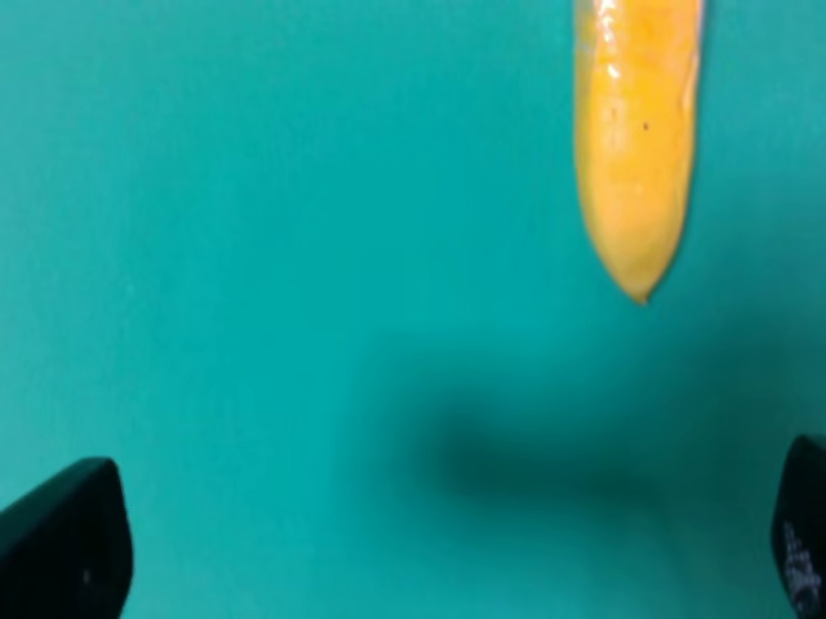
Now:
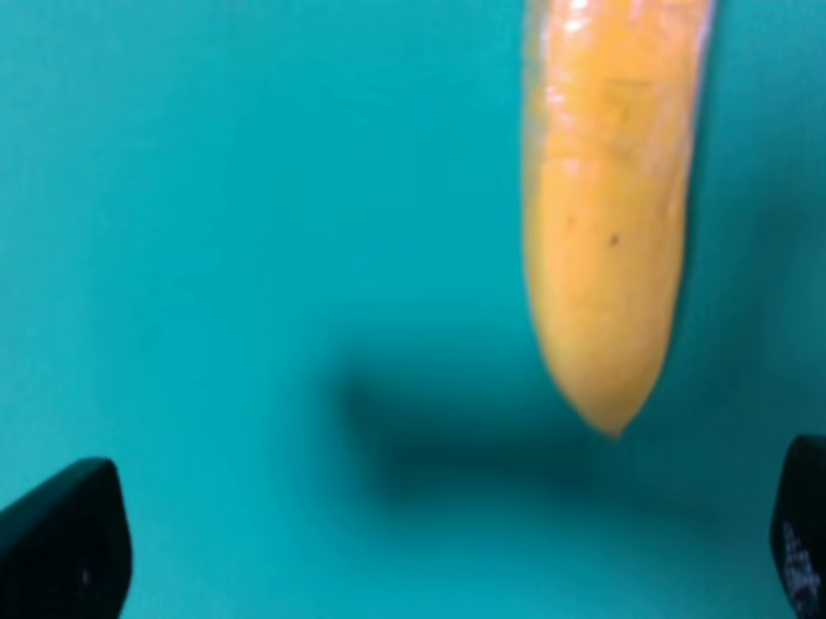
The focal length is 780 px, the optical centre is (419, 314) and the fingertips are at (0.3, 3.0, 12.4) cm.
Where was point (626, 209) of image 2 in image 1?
[653, 103]
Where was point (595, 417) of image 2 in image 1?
[628, 279]
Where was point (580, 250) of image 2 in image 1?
[620, 135]
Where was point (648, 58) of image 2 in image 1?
out of view
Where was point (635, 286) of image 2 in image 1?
[660, 163]
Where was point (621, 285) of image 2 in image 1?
[650, 161]
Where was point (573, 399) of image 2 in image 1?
[612, 261]
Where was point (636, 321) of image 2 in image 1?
[661, 191]
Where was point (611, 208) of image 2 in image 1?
[643, 102]
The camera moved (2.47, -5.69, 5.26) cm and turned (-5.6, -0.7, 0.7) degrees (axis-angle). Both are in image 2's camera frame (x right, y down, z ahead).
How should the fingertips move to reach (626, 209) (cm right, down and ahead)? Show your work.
Same point in image 1: (653, 103)
Lens distortion: small
Without the rotation = (653, 103) rotated by (5.6, 0.7, -0.7) degrees = (668, 15)
Disparity in y = 15 - 209 = -194 px
Pixels from centre = 15 - 314 = -299 px
Depth = (focal length * move down - pixels from centre * move ahead) / disparity = (780 * (-5.69) - (-299) * 5.26) / (-194) = (-4438.2 - (-1572.74)) / (-194) = -2865.46 / (-194) = 14.8 cm
Right of the camera = (x - centre x) * depth / focal length = (626 - 419) * 14.8 / 780 = 3.9 cm
Down from the camera = (y - centre y) * depth / focal length = (209 - 314) * 14.8 / 780 = -2.0 cm
From the fingertips = (right, down, depth) - fingertips = (3.9, -2.0, 14.8) - (0.3, 3.0, 12.4) = (3.6, -5.0, 2.4) cm
Between the fingers? no
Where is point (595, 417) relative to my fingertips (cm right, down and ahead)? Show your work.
Same point in image 1: (628, 279)
Lens distortion: small
Without the rotation = (628, 279) rotated by (5.6, 0.7, -0.7) degrees = (639, 199)
Disparity in y = 199 - 417 = -218 px
Pixels from centre = 199 - 314 = -115 px
Depth = (focal length * move down - pixels from centre * move ahead) / disparity = (780 * (-5.69) - (-115) * 5.26) / (-218) = (-4438.2 - (-604.9)) / (-218) = -3833.3 / (-218) = 17.6 cm
Right of the camera = (x - centre x) * depth / focal length = (595 - 419) * 17.6 / 780 = 4.0 cm
Down from the camera = (y - centre y) * depth / focal length = (417 - 314) * 17.6 / 780 = 2.3 cm
From the fingertips = (right, down, depth) - fingertips = (4.0, 2.3, 17.6) - (0.3, 3.0, 12.4) = (3.7, -0.7, 5.2) cm
Between the fingers? no
